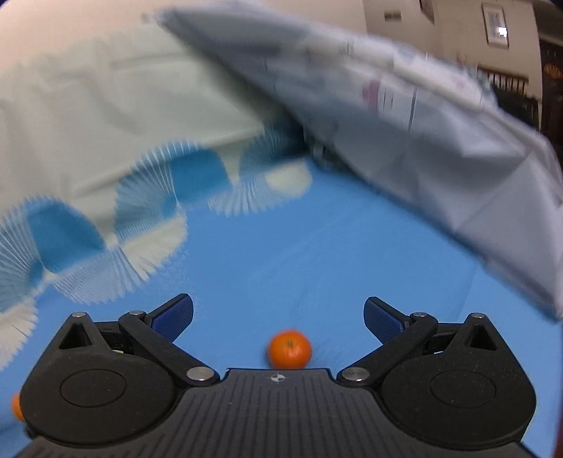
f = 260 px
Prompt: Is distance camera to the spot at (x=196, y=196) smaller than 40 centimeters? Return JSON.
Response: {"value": false}

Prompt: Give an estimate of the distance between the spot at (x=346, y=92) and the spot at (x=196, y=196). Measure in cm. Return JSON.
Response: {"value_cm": 36}

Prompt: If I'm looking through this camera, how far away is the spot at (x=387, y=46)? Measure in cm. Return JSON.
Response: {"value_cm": 46}

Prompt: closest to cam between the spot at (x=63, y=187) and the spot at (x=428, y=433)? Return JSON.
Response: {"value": "spot at (x=428, y=433)"}

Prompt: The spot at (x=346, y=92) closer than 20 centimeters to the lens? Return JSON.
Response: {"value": false}

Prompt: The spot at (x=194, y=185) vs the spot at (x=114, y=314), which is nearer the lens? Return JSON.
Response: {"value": "spot at (x=114, y=314)"}

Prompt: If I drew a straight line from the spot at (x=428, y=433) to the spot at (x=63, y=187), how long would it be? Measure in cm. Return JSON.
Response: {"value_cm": 51}

